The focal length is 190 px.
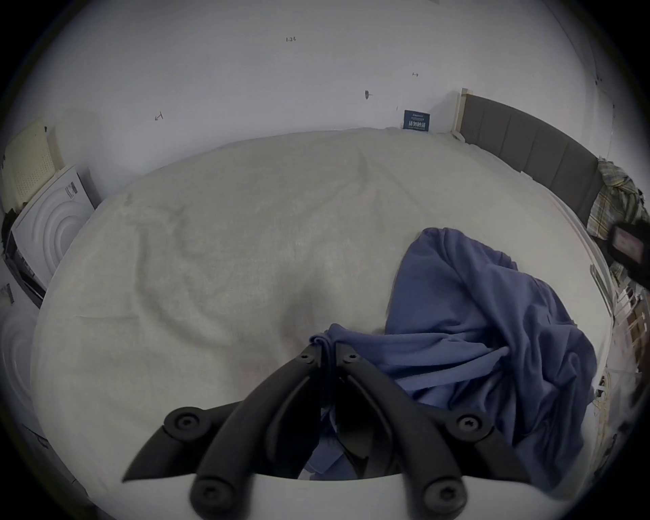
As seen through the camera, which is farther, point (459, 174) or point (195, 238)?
point (459, 174)

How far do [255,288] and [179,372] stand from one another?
0.12 m

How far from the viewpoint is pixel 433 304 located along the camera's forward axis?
161 millimetres

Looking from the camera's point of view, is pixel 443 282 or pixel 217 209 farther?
pixel 217 209

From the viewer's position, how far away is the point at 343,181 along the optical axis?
33.1cm

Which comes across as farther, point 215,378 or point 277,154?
point 277,154

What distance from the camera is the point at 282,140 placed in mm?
584

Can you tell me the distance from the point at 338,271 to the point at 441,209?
0.711ft

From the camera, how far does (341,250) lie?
21.7 cm

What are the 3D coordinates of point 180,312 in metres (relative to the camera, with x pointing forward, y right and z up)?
(0.162, -0.154, -0.055)

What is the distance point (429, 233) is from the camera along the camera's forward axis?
224 millimetres

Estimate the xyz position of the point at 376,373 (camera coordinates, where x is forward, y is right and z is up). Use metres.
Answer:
(0.070, 0.021, -0.047)

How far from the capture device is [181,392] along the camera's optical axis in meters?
0.11

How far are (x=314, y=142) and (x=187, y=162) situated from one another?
49.1 cm

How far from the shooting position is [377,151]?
470 millimetres

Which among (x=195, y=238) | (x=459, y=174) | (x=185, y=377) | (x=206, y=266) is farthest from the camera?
(x=459, y=174)

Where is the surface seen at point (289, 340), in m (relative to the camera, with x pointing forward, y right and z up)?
(0.151, -0.030, -0.067)

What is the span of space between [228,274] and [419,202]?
0.30 m

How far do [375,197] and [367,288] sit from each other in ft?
0.57

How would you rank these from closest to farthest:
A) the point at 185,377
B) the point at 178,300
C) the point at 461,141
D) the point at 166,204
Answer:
the point at 185,377, the point at 178,300, the point at 166,204, the point at 461,141

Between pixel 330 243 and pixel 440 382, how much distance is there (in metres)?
0.18

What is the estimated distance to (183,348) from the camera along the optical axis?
139 mm

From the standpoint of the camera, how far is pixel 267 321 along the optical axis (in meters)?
0.16
